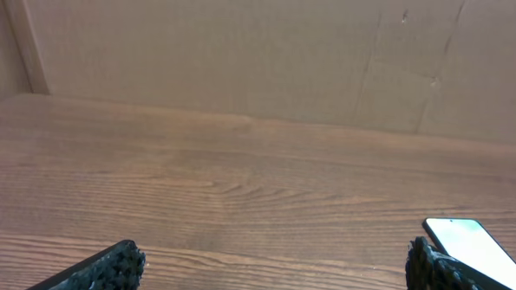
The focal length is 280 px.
How far apart are the fingertips and the phone at (x=481, y=254), in m? It measures 0.336m.
